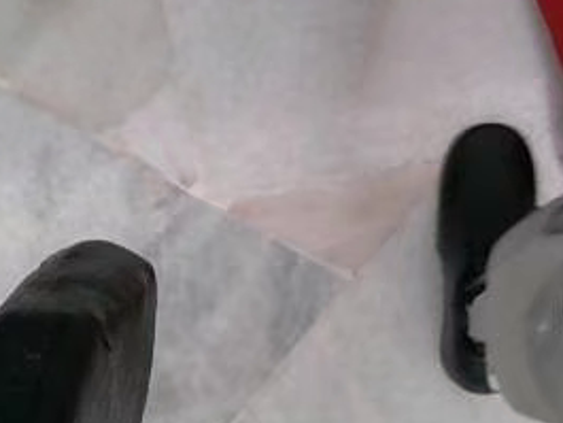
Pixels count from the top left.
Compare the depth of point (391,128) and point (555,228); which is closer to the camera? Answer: Point (555,228).
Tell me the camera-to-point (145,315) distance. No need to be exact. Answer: 4 inches.
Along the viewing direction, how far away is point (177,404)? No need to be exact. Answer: 26 inches.
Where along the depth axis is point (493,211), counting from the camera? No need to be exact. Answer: 24 inches.
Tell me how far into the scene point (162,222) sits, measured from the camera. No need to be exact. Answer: 26 inches.
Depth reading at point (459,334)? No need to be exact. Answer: 24 inches.
